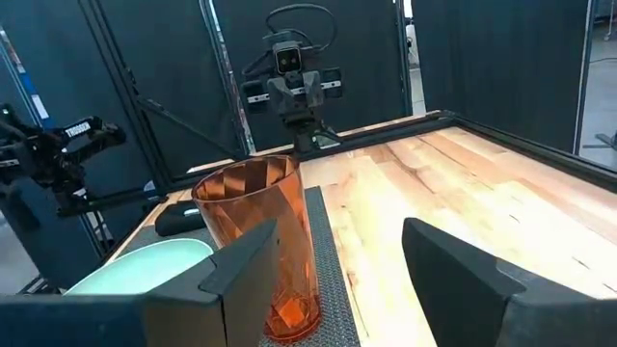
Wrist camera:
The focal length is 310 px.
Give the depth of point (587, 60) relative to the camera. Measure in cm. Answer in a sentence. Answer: From where the picture was taken, point (587, 60) is about 135 centimeters away.
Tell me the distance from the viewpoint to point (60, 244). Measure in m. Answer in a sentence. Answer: Point (60, 244) has a depth from the camera of 2.03 meters.
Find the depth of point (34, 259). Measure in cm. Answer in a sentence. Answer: From the viewpoint of this photo, point (34, 259) is 213 centimeters away.
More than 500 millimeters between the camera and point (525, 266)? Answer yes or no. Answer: No
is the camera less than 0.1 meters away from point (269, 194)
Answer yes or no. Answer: No
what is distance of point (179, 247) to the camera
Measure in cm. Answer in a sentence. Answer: Relative to the camera, point (179, 247) sits at a depth of 45 centimeters.
